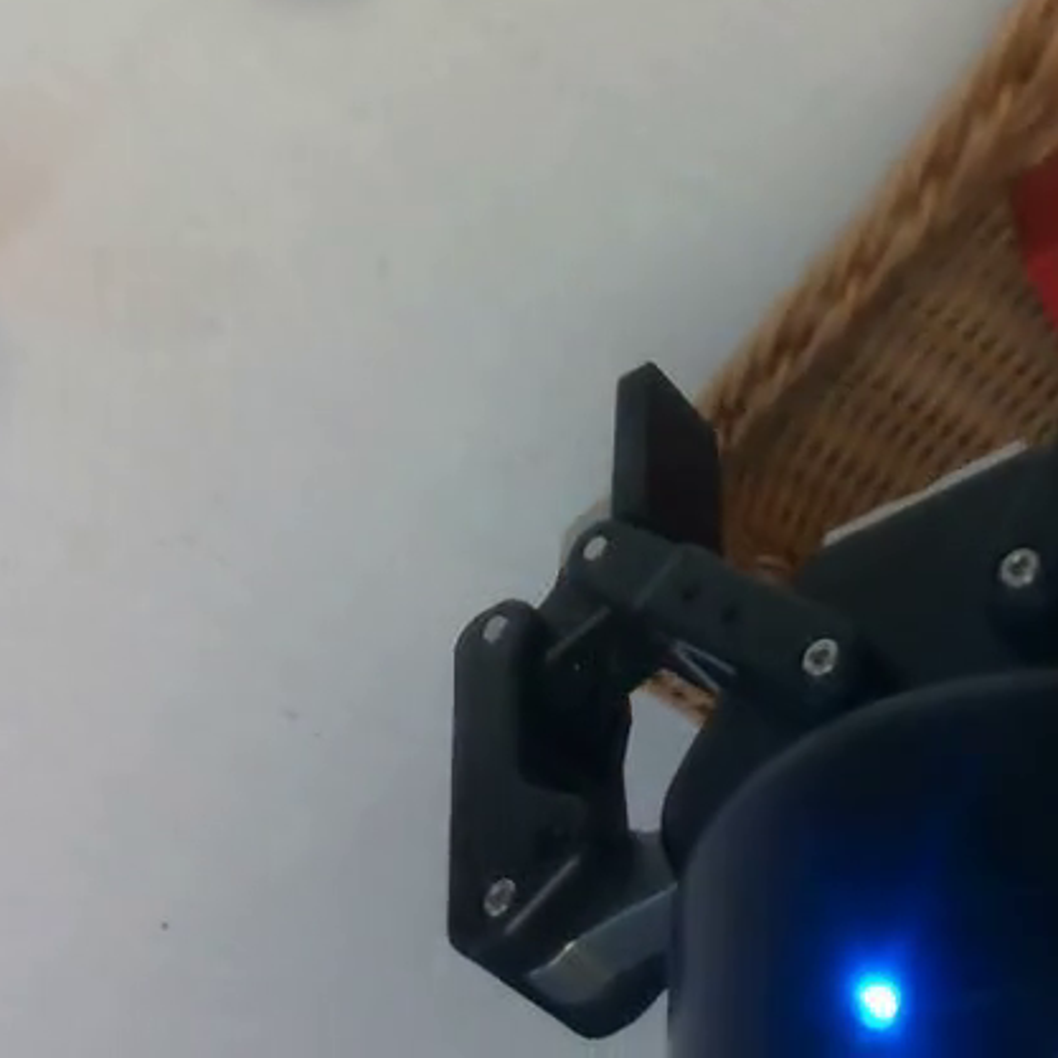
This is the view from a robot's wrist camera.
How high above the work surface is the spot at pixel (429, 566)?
The spot at pixel (429, 566) is 0.0 cm above the work surface.
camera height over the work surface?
The camera is 36.4 cm above the work surface.
